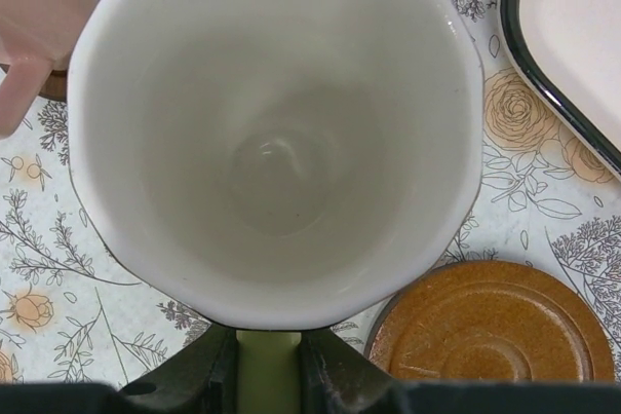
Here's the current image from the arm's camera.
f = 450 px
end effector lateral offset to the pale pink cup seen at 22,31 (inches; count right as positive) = -3.3
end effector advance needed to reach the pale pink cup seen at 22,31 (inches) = 2.7
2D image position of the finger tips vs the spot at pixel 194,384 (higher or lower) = higher
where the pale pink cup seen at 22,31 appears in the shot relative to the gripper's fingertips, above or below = above
